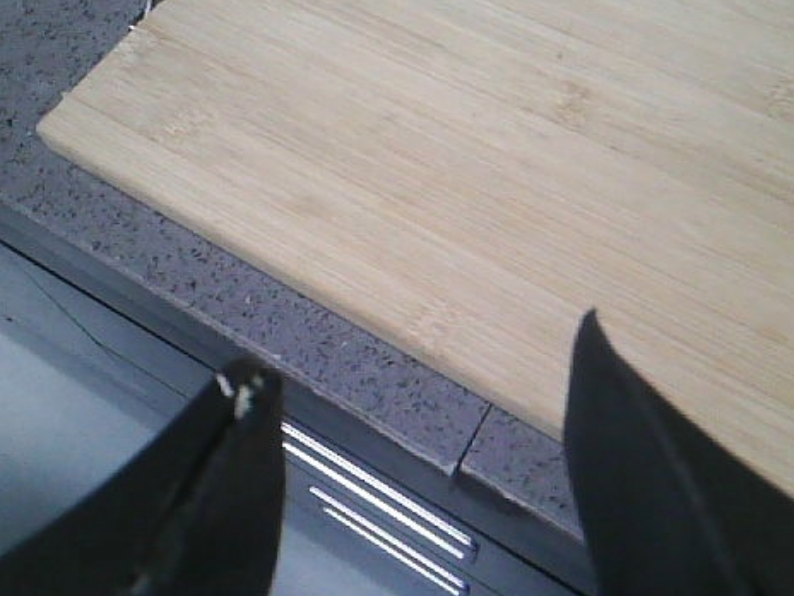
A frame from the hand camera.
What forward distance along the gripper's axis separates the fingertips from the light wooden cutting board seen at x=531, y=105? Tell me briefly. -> The light wooden cutting board seen at x=531, y=105: 9.3 inches.
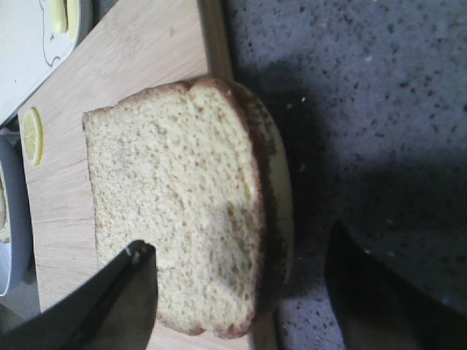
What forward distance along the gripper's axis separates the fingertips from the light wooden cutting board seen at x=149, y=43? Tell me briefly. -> The light wooden cutting board seen at x=149, y=43: 4.5 inches.
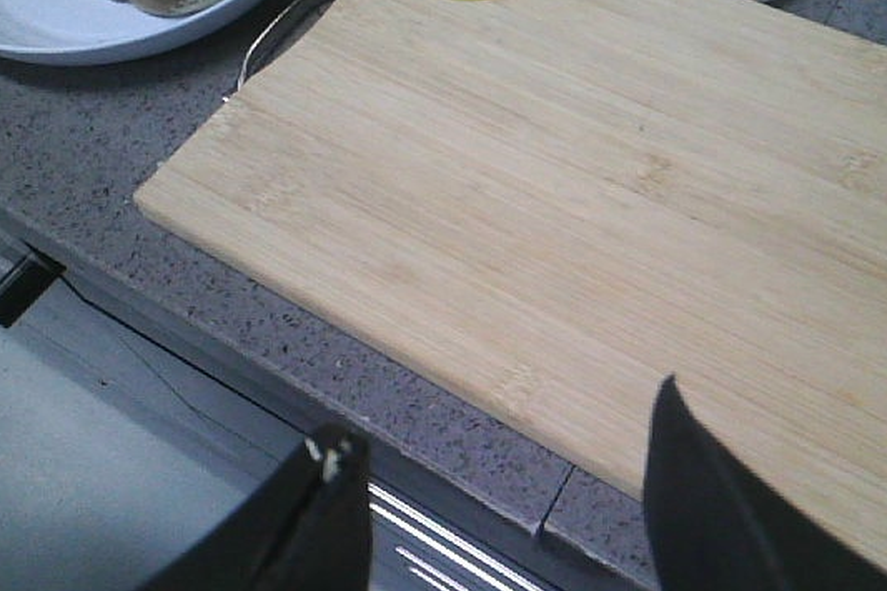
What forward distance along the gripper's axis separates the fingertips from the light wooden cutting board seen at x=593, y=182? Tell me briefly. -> The light wooden cutting board seen at x=593, y=182: 9.3 inches.
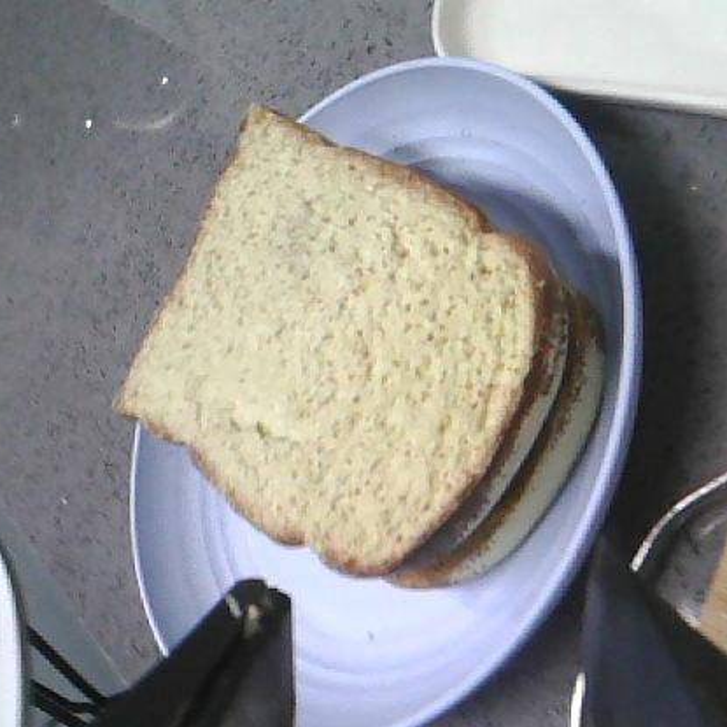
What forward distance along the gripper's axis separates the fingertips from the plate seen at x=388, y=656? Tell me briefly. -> The plate seen at x=388, y=656: 4.8 inches.
